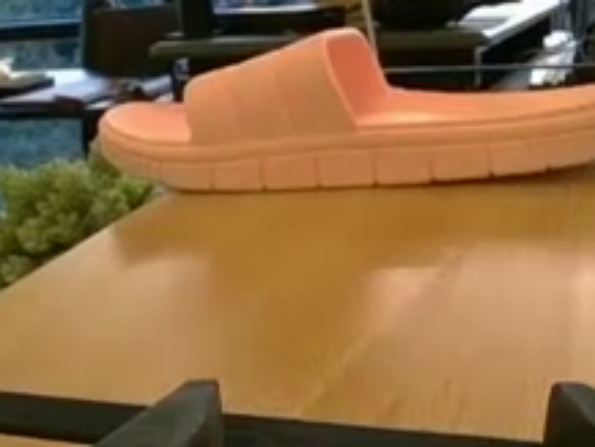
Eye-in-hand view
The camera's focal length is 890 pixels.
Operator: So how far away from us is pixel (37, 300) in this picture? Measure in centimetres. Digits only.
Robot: 30.3
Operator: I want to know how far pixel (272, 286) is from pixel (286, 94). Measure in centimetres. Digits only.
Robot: 12.9
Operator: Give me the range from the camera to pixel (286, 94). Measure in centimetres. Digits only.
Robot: 40.0
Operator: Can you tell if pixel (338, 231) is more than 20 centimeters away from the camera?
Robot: Yep
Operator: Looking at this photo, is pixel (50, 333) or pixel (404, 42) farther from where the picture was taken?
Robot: pixel (404, 42)
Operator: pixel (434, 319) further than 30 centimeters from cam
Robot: Nope
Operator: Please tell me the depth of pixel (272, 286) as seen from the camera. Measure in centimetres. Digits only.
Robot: 29.8
